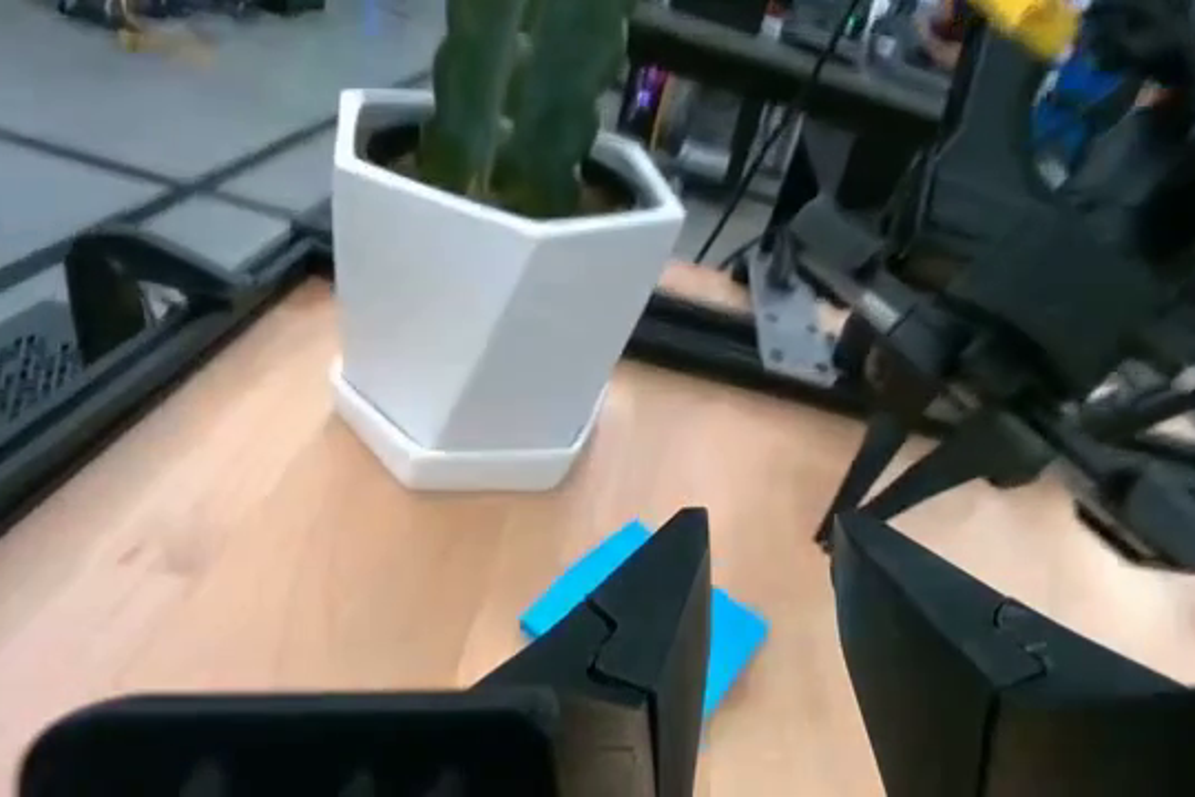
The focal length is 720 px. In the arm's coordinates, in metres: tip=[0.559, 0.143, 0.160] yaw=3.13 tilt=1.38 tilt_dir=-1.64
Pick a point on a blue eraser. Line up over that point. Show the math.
Blue eraser: at (740, 627)
Spot straight below the gripper: below the picture
Offset right in the picture ~ 0.048 m
Offset up in the picture ~ 0.121 m
Picture right, in the arm's axes = (cos(yaw), sin(yaw)) = (cos(3.13), sin(3.13)) = (-1.000, 0.012)
Picture up, in the arm's axes = (-sin(yaw), cos(yaw)) = (-0.012, -1.000)
Move = offset right * picture right + offset up * picture up = 0.048 * (-1.000, 0.012) + 0.121 * (-0.012, -1.000) = (-0.049, -0.120) m
Target = tip + move = (0.559, 0.143) + (-0.049, -0.120) = (0.510, 0.023) m
Distance to move = sqrt((-0.049)**2 + (-0.120)**2) = 0.130 m
Lined up already (within 0.02 m)? 0.130 >= 0.02, so no
